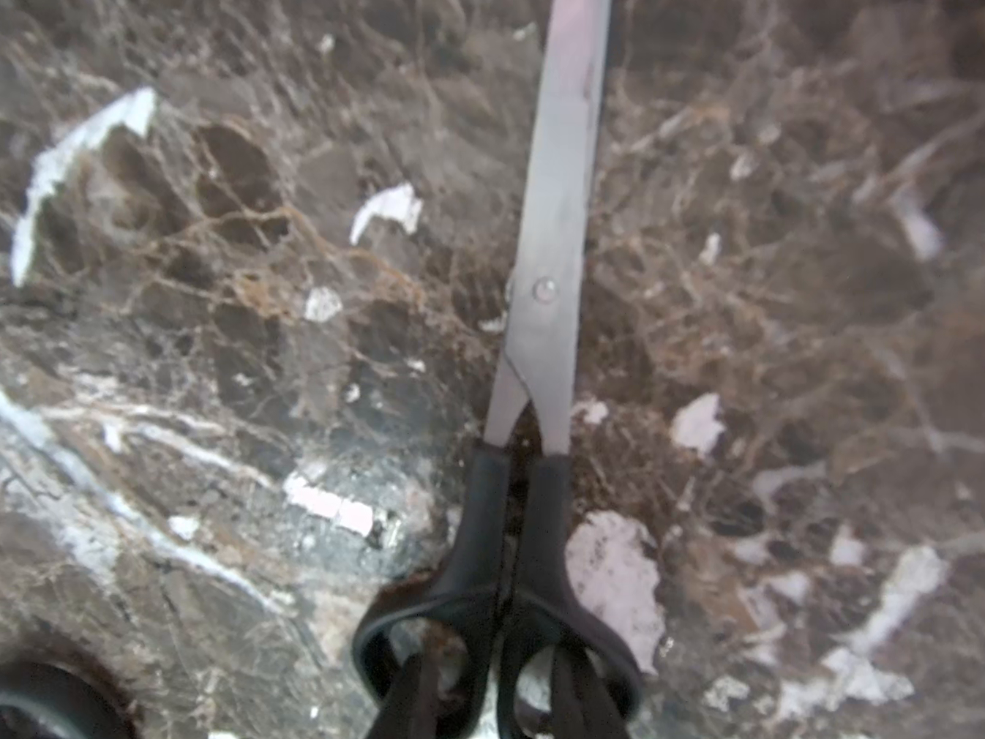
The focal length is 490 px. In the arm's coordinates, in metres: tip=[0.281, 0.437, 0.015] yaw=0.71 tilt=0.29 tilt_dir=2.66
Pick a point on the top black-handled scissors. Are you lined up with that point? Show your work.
Top black-handled scissors: at (525, 609)
Where the gripper would land: (486, 682)
Gap right in the picture ≈ 0.008 m
Gap up in the picture ≈ 0.018 m
Picture right, in the arm's axes = (cos(yaw), sin(yaw)) = (cos(0.71), sin(0.71)) = (0.758, 0.652)
Picture up, in the arm's axes = (-sin(yaw), cos(yaw)) = (-0.652, 0.758)
Move = gap right × picture right + gap up × picture up = 0.008 × (0.758, 0.652) + 0.018 × (-0.652, 0.758) = (-0.006, 0.019) m
New position = tip + move = (0.281, 0.437) + (-0.006, 0.019) = (0.275, 0.456) m
Distance to move = √((-0.006)² + 0.019²) = 0.01992 m
Lined up (within 0.02 m)? 0.01992 < 0.02, so yes
